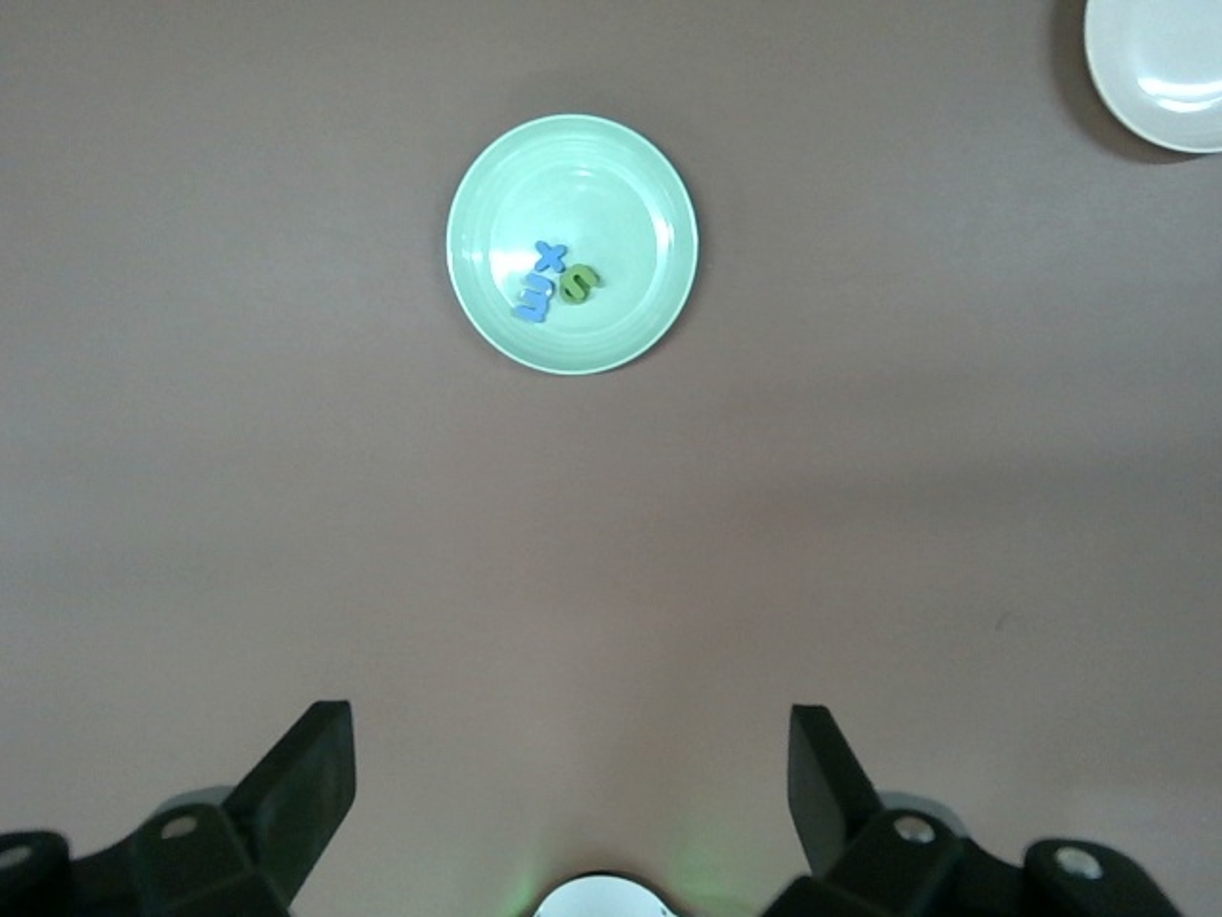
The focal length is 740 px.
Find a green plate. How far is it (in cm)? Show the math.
Location: (632, 191)
Edges: (571, 115), (571, 375)
Apparent size = 375 - 115 = 260 px
True size: about 20.1 cm
Distance from the camera = focal length * true size / apparent size = 740 * 20.1 / 260 = 57.2 cm
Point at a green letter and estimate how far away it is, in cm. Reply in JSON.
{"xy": [581, 283], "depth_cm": 60.5}
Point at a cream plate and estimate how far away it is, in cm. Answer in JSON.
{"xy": [1165, 77], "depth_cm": 55.9}
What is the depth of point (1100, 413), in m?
0.619
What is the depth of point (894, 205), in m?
0.592
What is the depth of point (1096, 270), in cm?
59.7
